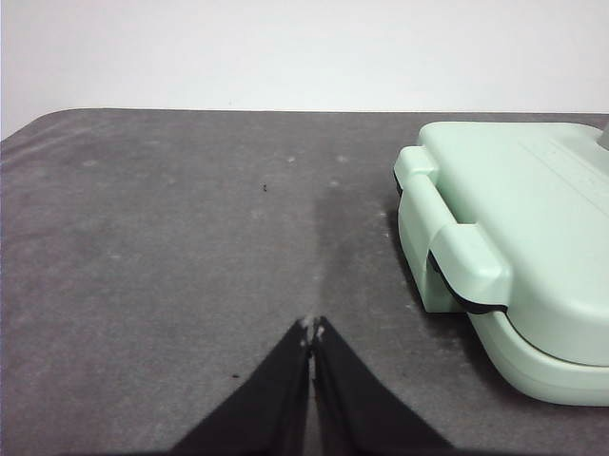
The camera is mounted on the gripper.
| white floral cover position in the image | no white floral cover in this image |
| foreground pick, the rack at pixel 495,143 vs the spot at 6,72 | rack not found |
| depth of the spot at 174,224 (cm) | 39.5 |
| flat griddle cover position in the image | 519,228 |
